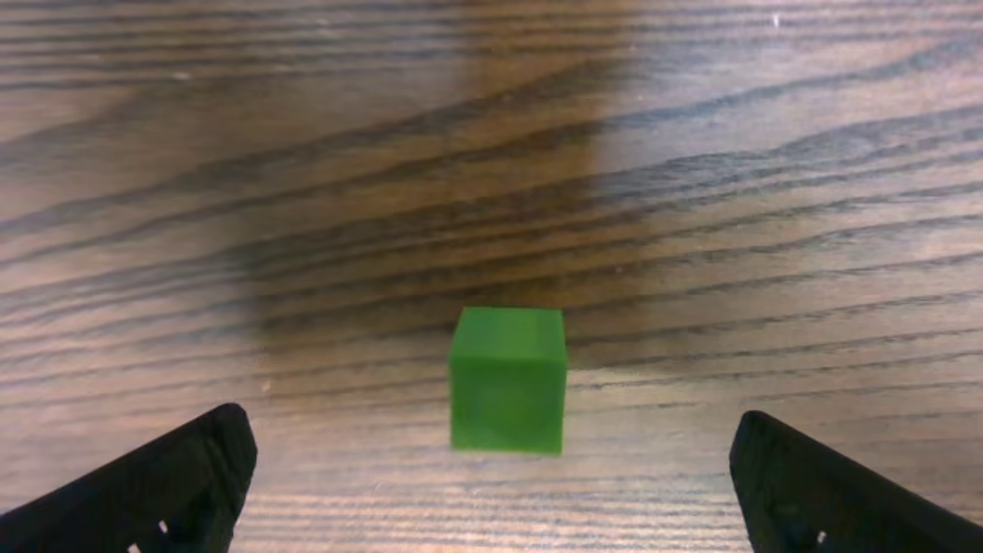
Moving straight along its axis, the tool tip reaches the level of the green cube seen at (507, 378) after 12 millimeters.
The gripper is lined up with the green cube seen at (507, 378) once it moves 3 millimeters right and 5 millimeters up.
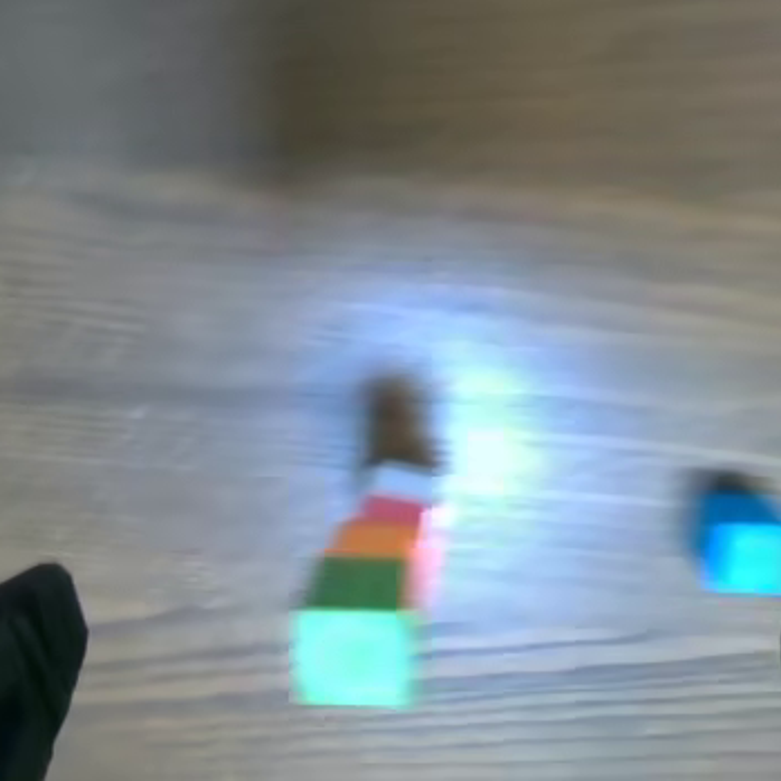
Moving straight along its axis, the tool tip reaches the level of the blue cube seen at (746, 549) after 115 millimeters.
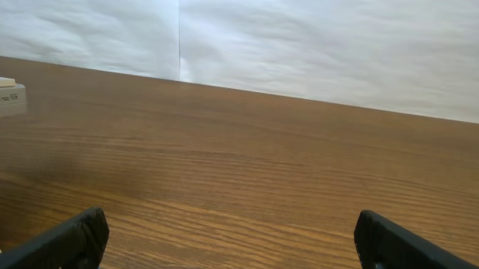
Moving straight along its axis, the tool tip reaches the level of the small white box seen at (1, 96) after 124 millimeters.
